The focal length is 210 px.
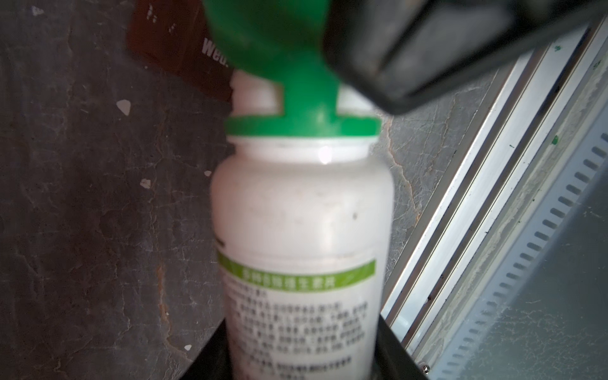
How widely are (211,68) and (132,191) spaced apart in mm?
102

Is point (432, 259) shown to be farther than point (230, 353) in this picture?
Yes

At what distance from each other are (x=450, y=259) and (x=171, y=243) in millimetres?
243

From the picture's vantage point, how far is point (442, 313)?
0.21m

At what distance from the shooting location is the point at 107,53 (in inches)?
5.14

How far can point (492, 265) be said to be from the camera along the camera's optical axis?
201 millimetres

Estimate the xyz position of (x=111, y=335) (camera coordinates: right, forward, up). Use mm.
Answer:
(-163, 182, -117)

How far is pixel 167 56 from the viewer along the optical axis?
4.52 inches

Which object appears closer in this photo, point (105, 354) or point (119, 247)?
point (119, 247)

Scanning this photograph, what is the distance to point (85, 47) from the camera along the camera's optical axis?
0.13 m

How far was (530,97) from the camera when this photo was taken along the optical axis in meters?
0.17

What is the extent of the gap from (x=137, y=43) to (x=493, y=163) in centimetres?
25.9

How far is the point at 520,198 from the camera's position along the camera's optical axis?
0.18 meters

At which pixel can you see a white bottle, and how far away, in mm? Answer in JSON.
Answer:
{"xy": [302, 214], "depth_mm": 43}

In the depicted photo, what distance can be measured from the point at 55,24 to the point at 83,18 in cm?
1.6

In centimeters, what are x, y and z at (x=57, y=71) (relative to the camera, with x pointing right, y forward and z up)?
(-14.9, 13.0, 6.7)

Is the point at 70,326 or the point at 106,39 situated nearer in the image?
the point at 106,39

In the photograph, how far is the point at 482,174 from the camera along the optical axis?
0.585 feet
